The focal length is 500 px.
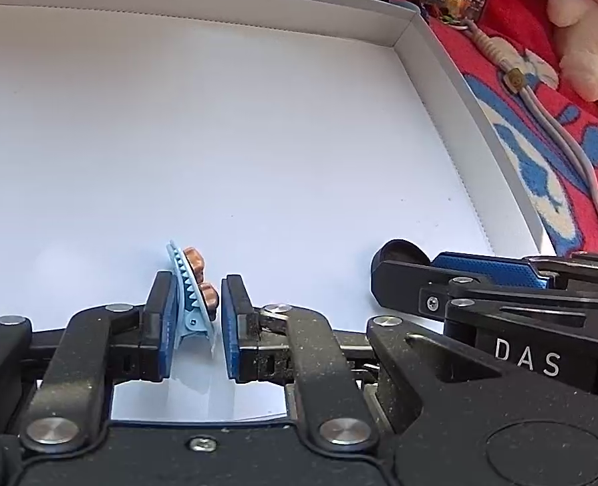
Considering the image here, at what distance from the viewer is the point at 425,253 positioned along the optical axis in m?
0.243

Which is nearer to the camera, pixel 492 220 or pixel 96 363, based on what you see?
pixel 96 363

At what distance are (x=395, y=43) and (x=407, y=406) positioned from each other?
298 millimetres

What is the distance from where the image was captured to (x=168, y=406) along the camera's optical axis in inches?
6.17

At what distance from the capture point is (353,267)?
219mm

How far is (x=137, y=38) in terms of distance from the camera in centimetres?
23.3

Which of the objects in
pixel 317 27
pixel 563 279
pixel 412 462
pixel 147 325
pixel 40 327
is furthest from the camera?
pixel 317 27

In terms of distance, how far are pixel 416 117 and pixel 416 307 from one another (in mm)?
146

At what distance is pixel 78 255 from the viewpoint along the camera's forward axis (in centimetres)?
16.7

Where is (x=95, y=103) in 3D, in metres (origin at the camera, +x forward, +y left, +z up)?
(0.202, 0.090, 0.061)

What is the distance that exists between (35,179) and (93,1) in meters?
0.119

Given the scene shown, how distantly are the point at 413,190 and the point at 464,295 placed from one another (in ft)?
0.362

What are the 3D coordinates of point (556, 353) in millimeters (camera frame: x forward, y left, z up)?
(117, -68, -31)

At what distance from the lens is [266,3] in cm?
26.5

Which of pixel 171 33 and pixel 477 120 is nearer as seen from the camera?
pixel 171 33

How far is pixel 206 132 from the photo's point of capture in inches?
8.70

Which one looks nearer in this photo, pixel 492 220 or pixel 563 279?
pixel 563 279

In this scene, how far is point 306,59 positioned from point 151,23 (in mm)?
93

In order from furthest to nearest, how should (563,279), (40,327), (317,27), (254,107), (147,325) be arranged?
(317,27), (254,107), (563,279), (40,327), (147,325)

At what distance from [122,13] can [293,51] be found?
0.101m

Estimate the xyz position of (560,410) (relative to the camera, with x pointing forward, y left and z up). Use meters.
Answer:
(0.068, -0.042, -0.027)

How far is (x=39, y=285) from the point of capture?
0.508 ft

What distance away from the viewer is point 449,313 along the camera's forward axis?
0.144 m
